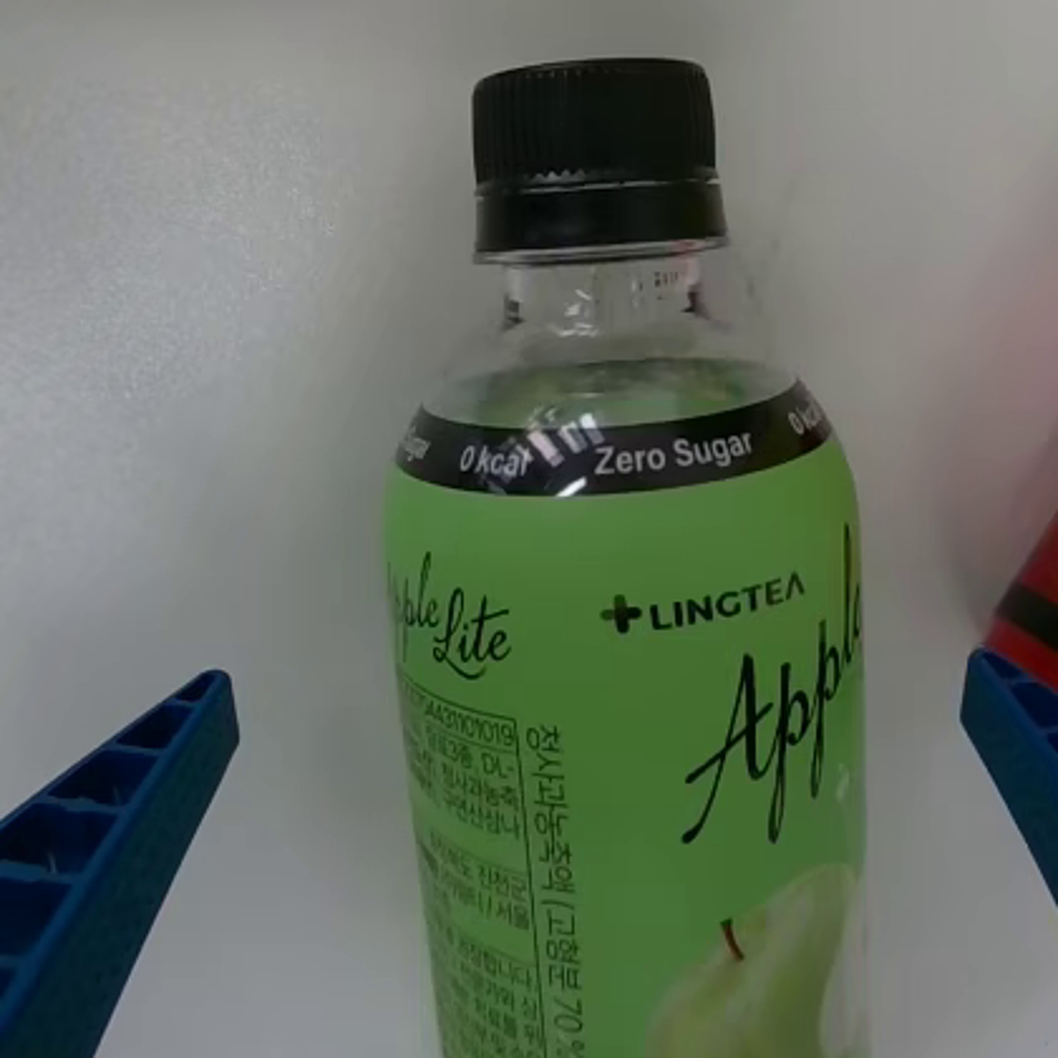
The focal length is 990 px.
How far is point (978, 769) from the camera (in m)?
0.20
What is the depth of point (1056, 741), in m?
0.12
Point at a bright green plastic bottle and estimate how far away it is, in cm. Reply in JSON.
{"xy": [631, 704], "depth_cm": 10.6}
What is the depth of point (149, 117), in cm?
14.4
